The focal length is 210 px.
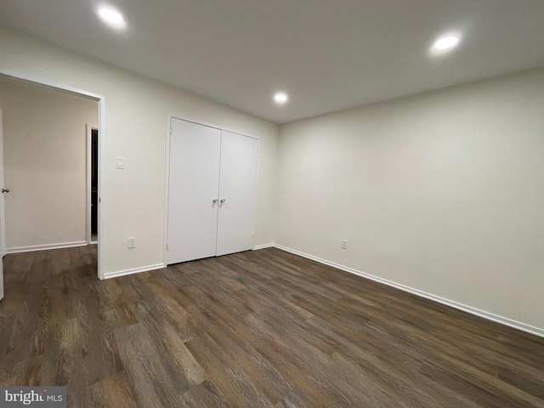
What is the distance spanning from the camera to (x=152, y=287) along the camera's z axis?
237 cm

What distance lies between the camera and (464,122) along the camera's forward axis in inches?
90.4

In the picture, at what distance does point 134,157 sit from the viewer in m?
2.60

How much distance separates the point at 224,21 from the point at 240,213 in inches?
107

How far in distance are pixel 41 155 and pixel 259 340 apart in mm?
4284

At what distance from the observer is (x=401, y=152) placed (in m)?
2.74

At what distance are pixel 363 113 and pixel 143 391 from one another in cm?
368

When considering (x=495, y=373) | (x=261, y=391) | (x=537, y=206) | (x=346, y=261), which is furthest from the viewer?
(x=346, y=261)

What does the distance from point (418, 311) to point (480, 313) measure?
2.11 feet

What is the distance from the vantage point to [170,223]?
2957mm

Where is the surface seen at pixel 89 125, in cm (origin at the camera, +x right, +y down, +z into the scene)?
(-317, -137, 368)

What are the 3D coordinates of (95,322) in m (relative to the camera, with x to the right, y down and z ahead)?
(-1.44, 0.97, 1.73)

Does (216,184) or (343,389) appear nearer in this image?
(343,389)

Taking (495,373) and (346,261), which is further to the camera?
(346,261)

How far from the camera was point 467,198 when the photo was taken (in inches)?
89.5

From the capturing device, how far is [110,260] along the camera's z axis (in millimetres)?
2520

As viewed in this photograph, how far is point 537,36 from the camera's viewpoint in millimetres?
1571

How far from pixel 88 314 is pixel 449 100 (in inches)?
166

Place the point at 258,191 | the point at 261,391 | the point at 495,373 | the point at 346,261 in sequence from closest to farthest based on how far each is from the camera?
1. the point at 261,391
2. the point at 495,373
3. the point at 346,261
4. the point at 258,191

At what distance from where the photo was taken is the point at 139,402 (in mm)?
1126

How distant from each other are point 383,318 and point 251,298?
1.34 m

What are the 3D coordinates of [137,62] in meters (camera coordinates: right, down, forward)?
(-1.46, -1.53, 2.28)
